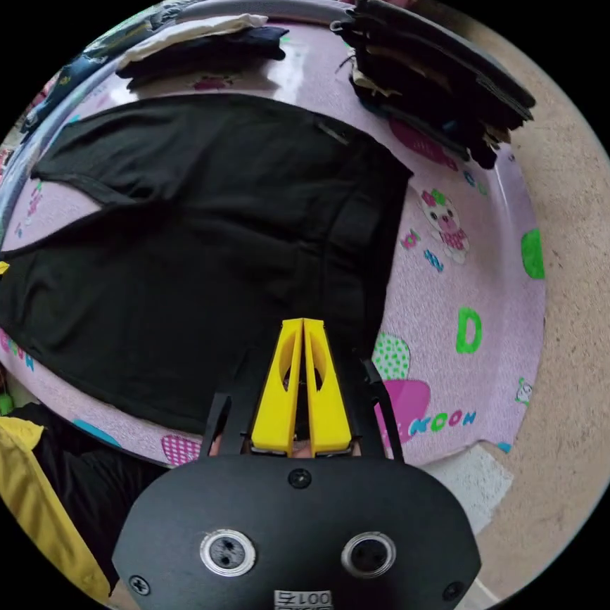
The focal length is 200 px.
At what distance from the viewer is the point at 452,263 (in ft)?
0.847

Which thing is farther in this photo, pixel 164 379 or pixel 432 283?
pixel 432 283

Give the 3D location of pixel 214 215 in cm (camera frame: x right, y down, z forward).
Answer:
(-9.4, -9.6, 18.5)

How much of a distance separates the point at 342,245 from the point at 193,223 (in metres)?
0.163

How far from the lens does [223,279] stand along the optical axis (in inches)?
7.31

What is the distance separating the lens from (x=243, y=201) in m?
0.190

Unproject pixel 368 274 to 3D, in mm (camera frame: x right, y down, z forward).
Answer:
(72, -36, 218)

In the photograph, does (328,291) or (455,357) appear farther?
(455,357)

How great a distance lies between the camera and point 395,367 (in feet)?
0.748

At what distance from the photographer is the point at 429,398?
24.0 cm

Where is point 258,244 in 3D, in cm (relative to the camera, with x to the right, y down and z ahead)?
(-4.7, -6.2, 19.2)

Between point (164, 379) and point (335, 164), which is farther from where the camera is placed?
point (335, 164)

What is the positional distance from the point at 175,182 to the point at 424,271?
1.093 ft

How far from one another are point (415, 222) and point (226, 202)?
0.248 metres

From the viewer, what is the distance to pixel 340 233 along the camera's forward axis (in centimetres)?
21.0

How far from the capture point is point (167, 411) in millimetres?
166

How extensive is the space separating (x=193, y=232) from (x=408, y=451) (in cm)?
42.0

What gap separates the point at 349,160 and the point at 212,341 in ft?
0.904

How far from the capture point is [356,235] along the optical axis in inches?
8.50

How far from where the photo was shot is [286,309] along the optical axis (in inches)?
7.73

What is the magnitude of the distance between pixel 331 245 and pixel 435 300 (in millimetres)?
170
